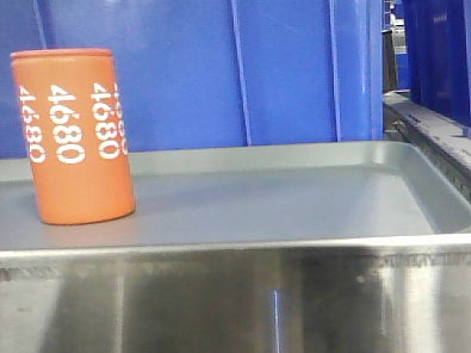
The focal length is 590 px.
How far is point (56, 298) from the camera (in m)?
0.19
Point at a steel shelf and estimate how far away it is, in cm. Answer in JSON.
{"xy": [315, 321], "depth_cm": 20.2}
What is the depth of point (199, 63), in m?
0.43
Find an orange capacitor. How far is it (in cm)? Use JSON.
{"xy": [72, 137], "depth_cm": 27.8}
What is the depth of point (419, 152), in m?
0.38
